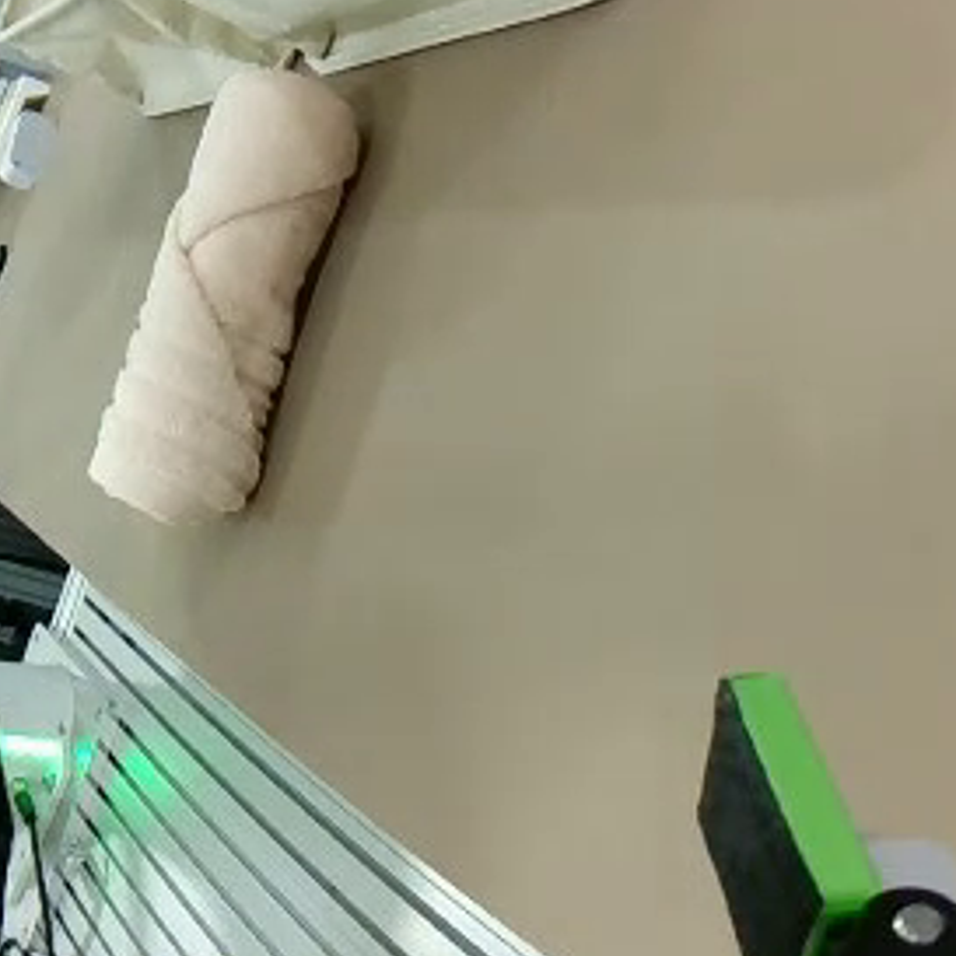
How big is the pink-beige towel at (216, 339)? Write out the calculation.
True size ≈ 21.5 cm
Opposite edges: (157, 520), (304, 78)
Size in the image = √((304 − 157)² + (520 − 78)²) = 466 px
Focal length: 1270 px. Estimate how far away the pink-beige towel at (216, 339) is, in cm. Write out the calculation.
Distance = focal length × true size / size in the image = 1270 × 21.5 / 466 = 58.6 cm
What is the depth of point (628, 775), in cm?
34.3
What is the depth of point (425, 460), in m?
0.479
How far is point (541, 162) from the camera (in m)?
0.482
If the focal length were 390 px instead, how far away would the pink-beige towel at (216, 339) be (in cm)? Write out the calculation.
Distance = focal length × true size / size in the image = 390 × 21.5 / 466 = 18.0 cm
